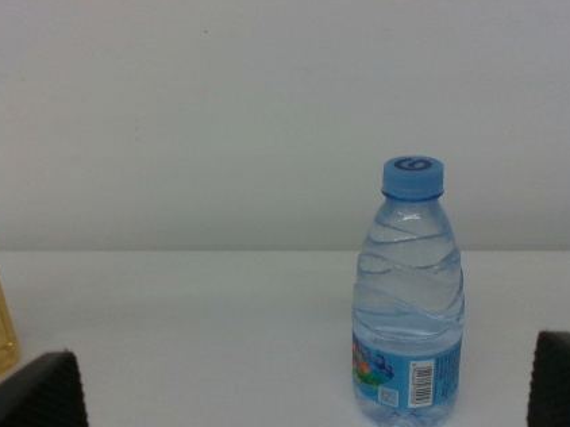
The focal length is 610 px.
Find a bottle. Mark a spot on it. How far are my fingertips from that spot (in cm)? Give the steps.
Where the fingertips would meet: at (319, 399), depth ~ 11.9 cm
Bottle: at (408, 291), depth ~ 33.4 cm
Ahead = object depth - fingertip depth = 33.4 - 11.9 = 21.5 cm
Right of the fingertips ~ 6.1 cm
Down from the fingertips ~ -0.2 cm
Total distance = sqrt(ahead**2 + right**2 + down**2) = sqrt(21.5**2 + 6.1**2 + (-0.2)**2) = 22.3 cm
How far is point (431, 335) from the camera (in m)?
0.339
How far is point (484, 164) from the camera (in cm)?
62.0
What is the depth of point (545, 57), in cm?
56.8
